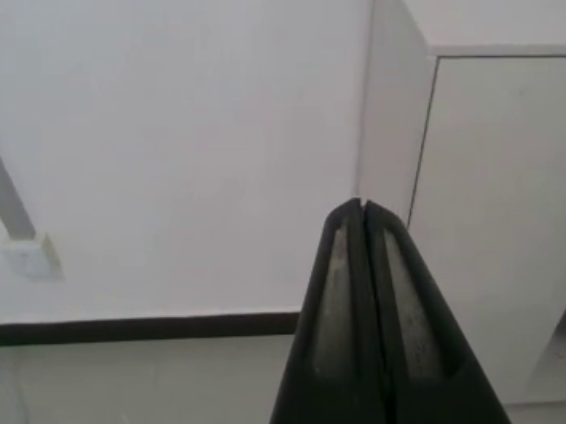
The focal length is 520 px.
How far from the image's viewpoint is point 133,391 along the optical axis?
1.12m

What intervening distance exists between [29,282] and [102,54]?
0.54m

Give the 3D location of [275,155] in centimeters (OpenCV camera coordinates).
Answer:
(-1.2, -9.4, 89.6)

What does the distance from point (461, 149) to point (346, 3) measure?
32.4 cm

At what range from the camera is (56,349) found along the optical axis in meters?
1.20

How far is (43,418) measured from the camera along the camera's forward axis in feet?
3.57

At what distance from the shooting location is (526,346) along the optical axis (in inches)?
30.90

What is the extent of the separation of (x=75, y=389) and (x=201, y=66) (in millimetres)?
757

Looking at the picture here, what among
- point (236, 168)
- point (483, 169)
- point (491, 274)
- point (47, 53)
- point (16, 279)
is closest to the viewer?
point (483, 169)

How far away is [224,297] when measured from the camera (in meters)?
1.13

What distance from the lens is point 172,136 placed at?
867 millimetres

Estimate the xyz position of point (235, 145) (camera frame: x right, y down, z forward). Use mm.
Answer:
(-77, -108, 883)

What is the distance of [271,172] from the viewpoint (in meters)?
0.92

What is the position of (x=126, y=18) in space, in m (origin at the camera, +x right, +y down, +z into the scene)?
(-0.212, -0.264, 0.746)

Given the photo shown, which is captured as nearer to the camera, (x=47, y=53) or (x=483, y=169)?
(x=483, y=169)

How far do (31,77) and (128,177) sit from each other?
21.0 centimetres

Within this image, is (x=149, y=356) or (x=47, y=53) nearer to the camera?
(x=47, y=53)

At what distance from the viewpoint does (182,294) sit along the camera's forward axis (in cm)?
112.2

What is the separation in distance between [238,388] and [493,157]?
0.80 metres

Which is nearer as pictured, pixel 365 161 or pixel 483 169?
pixel 483 169

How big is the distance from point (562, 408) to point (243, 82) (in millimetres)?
905

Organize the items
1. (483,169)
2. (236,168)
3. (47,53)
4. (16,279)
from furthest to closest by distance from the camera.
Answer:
(16,279), (236,168), (47,53), (483,169)

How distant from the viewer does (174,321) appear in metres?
1.17
